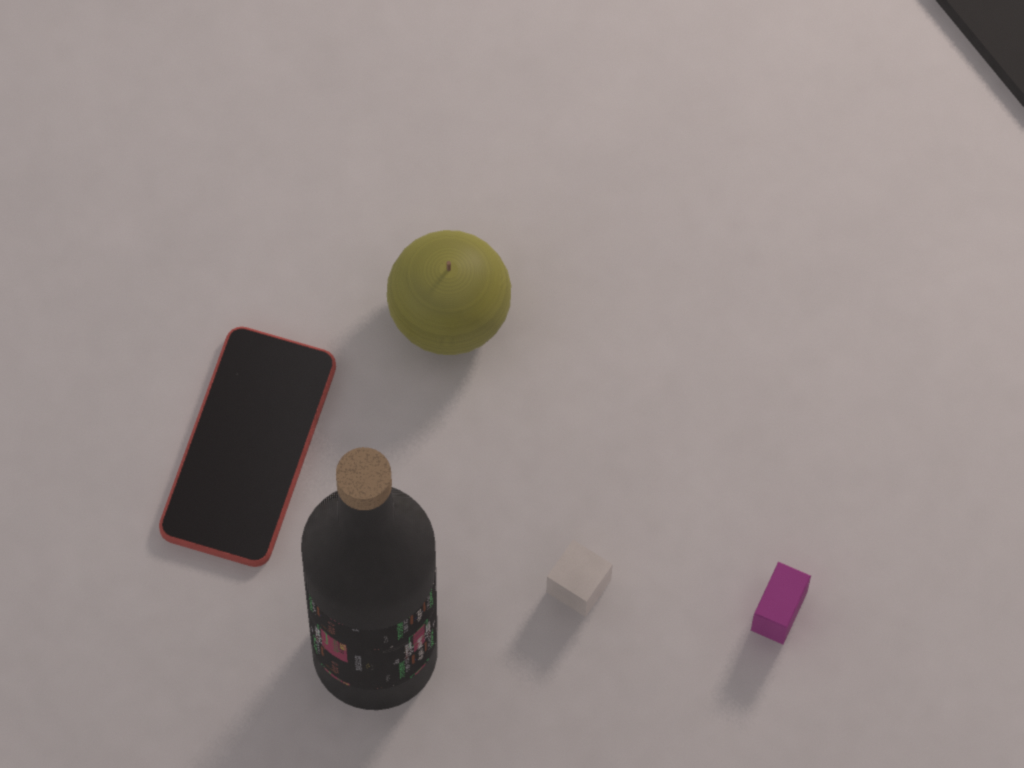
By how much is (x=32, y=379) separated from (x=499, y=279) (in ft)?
0.979

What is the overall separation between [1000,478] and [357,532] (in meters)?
0.478

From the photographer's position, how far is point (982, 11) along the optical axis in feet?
8.834

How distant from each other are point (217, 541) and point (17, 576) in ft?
0.405

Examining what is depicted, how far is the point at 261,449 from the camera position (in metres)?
2.578

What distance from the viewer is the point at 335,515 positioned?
91.41 inches

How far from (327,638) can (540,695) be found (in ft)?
0.540

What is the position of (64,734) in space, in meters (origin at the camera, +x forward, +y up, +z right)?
(2.517, -0.210, -0.268)

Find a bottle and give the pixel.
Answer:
(370,587)

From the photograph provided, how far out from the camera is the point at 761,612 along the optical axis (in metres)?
2.516

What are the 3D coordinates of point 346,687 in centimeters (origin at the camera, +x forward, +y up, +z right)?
(249.5, -18.0, -9.8)

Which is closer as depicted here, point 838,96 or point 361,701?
point 361,701

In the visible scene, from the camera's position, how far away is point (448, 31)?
2.697 meters

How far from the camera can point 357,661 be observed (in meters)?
2.441

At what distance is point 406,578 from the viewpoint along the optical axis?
234.6 cm

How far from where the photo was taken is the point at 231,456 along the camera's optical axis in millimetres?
2577
